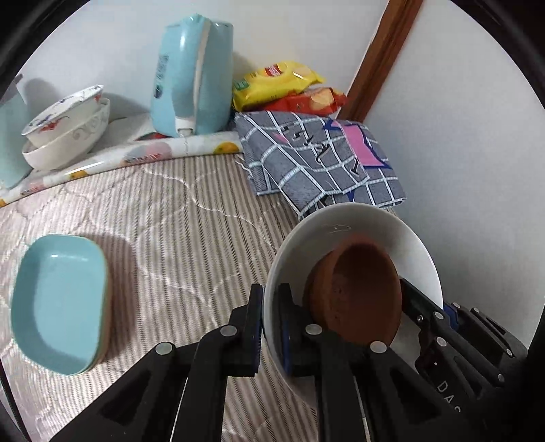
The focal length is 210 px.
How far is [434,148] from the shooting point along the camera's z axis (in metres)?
0.320

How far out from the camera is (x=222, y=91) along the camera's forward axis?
0.893 feet

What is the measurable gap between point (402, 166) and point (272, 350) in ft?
1.712

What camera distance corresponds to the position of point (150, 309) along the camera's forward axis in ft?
0.574

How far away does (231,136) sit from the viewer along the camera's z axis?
28.9 centimetres

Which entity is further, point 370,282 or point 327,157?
point 327,157

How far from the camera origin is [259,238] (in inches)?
9.74

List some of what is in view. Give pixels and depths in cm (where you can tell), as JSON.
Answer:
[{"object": "brown bowl", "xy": [361, 292], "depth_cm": 12.4}, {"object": "striped cover", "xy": [177, 218], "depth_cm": 23.5}, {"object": "white bowl", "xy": [344, 224], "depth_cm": 12.5}, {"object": "blue dish", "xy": [58, 303]}]

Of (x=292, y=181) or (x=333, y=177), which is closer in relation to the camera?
(x=292, y=181)

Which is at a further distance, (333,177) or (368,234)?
(333,177)

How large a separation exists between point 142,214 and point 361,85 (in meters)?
0.586

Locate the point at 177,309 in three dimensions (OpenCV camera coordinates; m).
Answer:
(-0.089, 0.072, 0.183)

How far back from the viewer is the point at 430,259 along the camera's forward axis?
0.113m

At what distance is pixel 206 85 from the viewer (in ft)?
0.779

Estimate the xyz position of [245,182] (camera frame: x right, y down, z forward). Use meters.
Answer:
(-0.033, -0.077, 0.289)

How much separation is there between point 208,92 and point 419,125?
446 mm

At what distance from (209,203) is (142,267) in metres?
0.115

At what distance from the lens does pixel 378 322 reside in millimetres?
114
